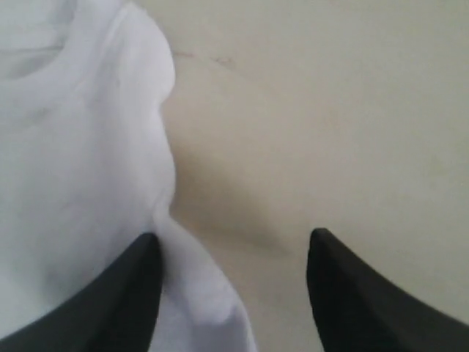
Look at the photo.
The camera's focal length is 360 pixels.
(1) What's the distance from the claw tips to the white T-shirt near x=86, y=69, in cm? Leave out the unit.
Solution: 8.8
